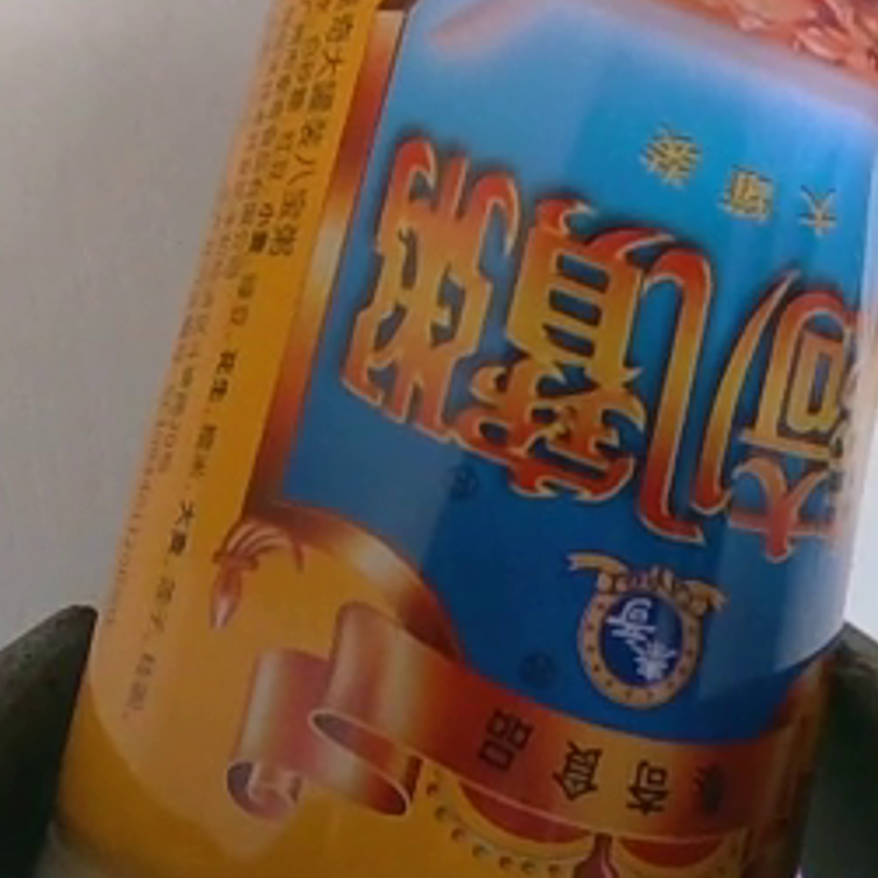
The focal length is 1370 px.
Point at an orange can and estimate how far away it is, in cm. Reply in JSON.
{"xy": [425, 848], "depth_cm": 9.0}
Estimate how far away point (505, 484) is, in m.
0.094
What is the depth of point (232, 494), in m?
0.099
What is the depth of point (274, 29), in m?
0.115
